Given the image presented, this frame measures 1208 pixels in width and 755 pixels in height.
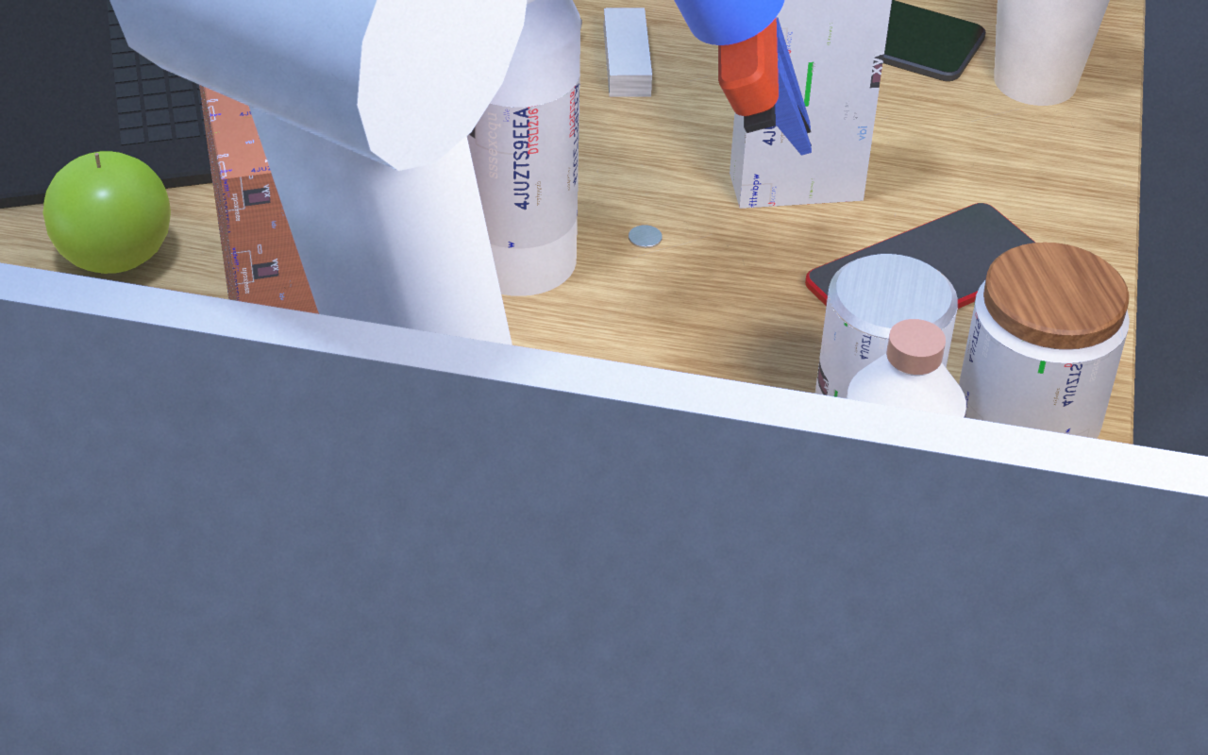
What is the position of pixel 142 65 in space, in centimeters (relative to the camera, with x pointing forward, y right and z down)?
(147.5, -33.7, -22.7)

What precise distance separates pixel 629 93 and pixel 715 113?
2.56 inches

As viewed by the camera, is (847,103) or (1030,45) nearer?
(847,103)

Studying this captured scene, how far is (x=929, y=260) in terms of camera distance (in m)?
1.340

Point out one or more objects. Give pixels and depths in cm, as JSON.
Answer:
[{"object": "coin", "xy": [645, 236], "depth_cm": 136.1}]

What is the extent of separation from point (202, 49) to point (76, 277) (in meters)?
0.123

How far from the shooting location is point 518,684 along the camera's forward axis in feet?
2.867

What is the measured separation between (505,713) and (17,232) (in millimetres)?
629

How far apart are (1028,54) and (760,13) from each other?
1.319ft

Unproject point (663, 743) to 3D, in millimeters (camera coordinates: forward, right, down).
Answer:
(880, 26, 159)

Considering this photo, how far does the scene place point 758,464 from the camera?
0.753 metres

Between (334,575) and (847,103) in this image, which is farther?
(847,103)

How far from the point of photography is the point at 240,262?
107.9cm

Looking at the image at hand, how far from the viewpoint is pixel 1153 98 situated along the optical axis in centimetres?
303.4

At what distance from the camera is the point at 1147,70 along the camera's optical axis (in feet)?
10.133

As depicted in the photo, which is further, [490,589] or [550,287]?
[550,287]

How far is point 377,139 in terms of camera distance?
0.705m

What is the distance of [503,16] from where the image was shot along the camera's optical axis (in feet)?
2.449
